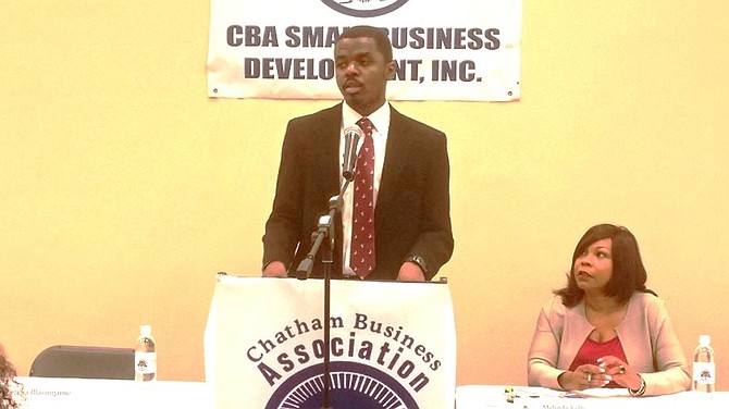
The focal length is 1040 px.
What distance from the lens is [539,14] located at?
4270 mm

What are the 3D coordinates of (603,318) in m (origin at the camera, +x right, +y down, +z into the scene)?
(0.84, 0.40, 3.68)

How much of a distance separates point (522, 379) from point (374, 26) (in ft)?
5.16

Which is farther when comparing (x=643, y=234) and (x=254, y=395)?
(x=643, y=234)

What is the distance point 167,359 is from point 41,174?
94cm

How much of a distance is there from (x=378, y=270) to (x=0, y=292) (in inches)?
70.4

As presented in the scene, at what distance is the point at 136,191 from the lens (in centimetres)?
438

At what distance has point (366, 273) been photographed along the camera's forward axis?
143 inches

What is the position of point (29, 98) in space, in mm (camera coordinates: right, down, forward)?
(-1413, -448, 4402)

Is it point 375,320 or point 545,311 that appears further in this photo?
point 545,311

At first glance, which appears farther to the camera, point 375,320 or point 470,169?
point 470,169

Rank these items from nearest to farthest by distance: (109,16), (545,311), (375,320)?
(375,320)
(545,311)
(109,16)

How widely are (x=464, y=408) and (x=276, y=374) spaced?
0.67m

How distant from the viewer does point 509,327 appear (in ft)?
14.2

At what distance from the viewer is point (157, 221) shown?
4.38 meters

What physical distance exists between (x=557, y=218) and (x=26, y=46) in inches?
91.9

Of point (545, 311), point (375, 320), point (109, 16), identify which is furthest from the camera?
point (109, 16)

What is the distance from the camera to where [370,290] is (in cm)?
239

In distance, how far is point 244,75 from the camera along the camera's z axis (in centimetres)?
433

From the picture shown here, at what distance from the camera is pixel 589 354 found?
3623mm

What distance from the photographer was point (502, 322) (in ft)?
14.2

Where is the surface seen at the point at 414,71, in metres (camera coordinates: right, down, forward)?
(0.20, -0.55, 4.27)

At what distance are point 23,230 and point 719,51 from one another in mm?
2995
